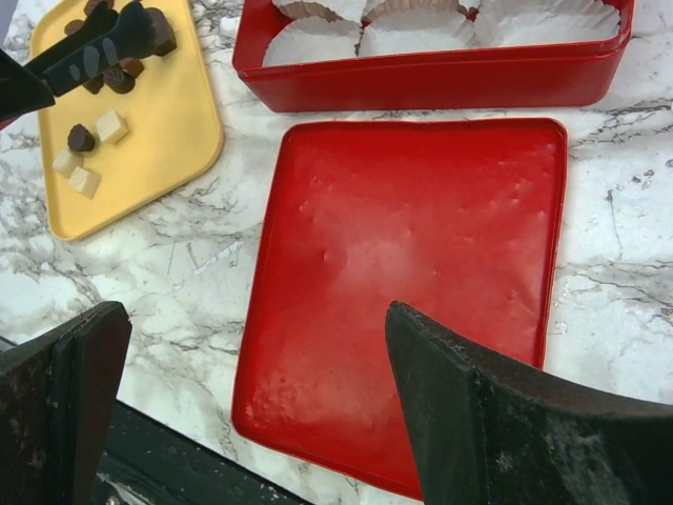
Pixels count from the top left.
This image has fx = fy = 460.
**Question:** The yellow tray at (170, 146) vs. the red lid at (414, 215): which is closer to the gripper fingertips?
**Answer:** red lid

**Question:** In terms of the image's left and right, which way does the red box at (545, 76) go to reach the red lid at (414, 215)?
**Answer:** left

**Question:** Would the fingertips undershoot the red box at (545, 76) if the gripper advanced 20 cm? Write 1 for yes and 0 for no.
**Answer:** 0

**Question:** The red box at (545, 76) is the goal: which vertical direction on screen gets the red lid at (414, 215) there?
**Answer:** up

